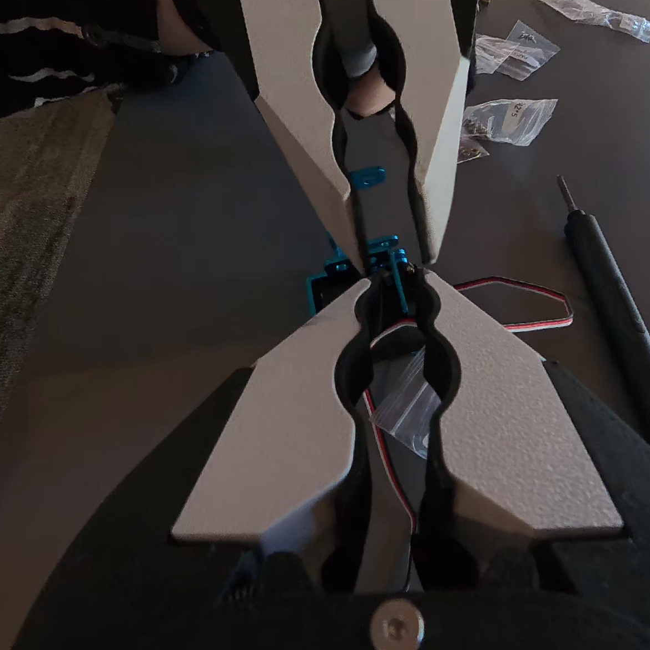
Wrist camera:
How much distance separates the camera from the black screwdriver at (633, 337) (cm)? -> 17.2 cm
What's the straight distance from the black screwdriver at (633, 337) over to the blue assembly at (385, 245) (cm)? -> 11.7 cm
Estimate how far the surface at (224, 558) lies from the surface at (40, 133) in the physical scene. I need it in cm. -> 244.2 cm
